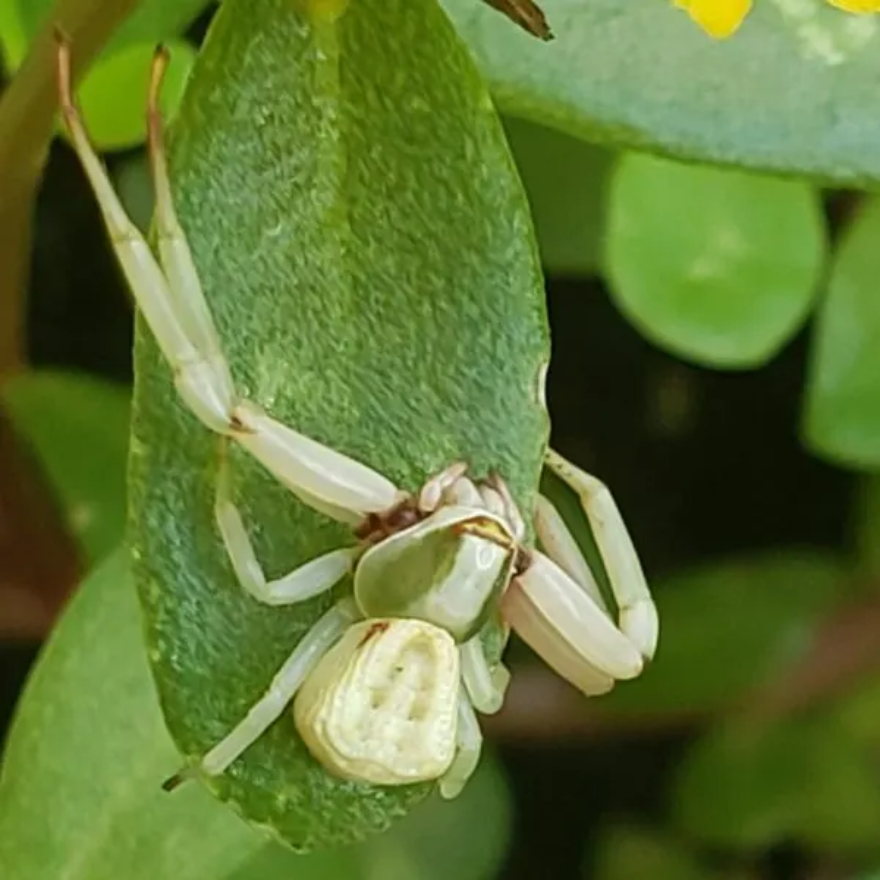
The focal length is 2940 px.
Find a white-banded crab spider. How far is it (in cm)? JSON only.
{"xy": [399, 555], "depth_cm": 7.0}
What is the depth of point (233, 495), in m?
0.066
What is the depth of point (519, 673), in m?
0.097
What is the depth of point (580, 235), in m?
0.091
